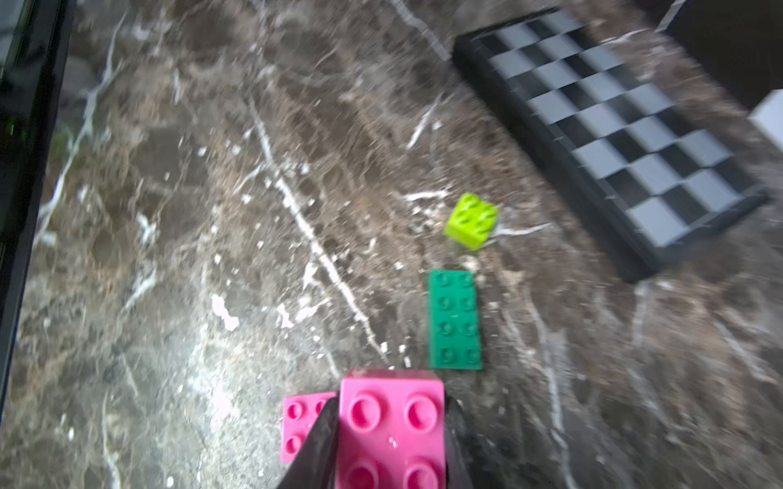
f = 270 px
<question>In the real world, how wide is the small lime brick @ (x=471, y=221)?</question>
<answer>~3.1 centimeters.</answer>
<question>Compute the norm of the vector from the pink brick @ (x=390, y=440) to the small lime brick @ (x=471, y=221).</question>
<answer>~17.2 centimeters.</answer>
